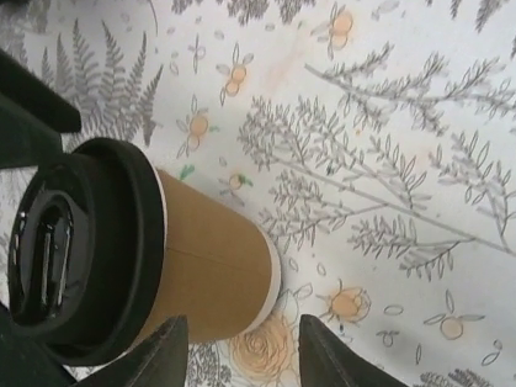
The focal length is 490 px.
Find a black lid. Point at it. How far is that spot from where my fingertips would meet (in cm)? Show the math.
Where the fingertips would meet: pixel (242, 326), depth ≈ 14.9 cm
Black lid: pixel (86, 253), depth ≈ 15.7 cm
Forward = object depth − fingertip depth = 15.7 − 14.9 = 0.8 cm
Right of the fingertips ≈ -5.1 cm
Down from the fingertips ≈ -2.3 cm
Distance = √(forward² + right² + down²) = √(0.8² + (-5.1)² + (-2.3)²) = 5.7 cm
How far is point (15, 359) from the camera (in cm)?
38.8
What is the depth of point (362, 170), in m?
0.226
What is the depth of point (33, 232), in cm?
18.0
